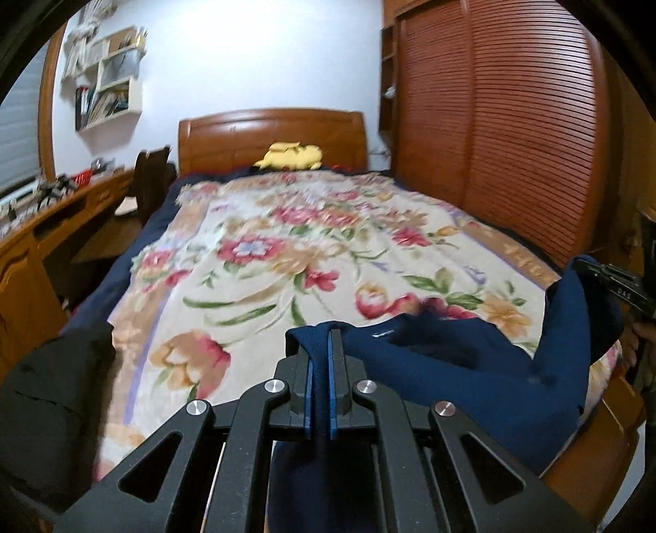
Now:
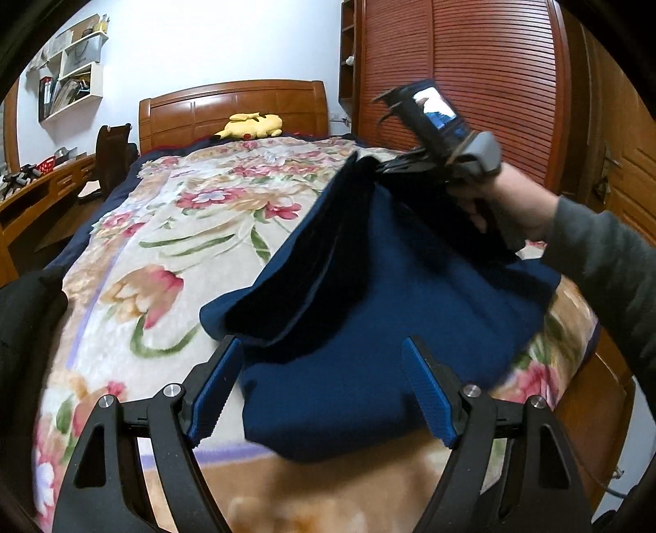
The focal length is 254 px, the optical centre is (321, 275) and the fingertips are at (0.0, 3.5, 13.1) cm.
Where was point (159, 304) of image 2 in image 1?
[209, 378]
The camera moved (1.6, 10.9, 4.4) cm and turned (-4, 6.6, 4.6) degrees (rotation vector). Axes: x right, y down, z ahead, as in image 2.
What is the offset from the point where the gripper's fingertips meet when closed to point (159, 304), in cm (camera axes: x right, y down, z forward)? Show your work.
Match in image 1: (209, 378)
Lens distortion: too large to triangulate
Depth by eye ≈ 28.3 cm
Right of the camera ≈ -21.3 cm
Down from the camera ≈ 3.8 cm
Offset = (right, down, depth) - fingertips = (-21.3, 3.8, 28.3) - (0.0, 3.5, 13.1) = (-21.3, 0.3, 15.2) cm
Between the fingers? no
